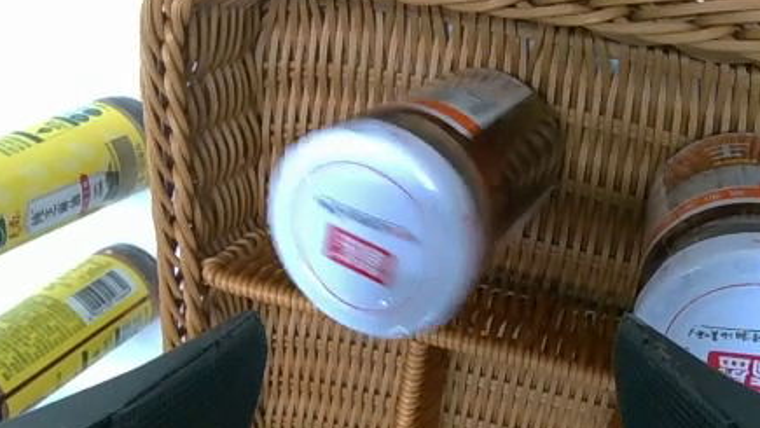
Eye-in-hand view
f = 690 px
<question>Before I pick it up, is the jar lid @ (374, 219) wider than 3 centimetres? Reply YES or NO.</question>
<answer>YES</answer>
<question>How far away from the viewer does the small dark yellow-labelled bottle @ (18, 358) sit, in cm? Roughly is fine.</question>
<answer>Approx. 27 centimetres</answer>
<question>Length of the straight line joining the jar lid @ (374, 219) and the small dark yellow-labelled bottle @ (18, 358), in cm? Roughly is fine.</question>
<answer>Approx. 19 centimetres</answer>
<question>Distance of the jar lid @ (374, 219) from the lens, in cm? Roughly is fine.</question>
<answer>Approx. 18 centimetres</answer>
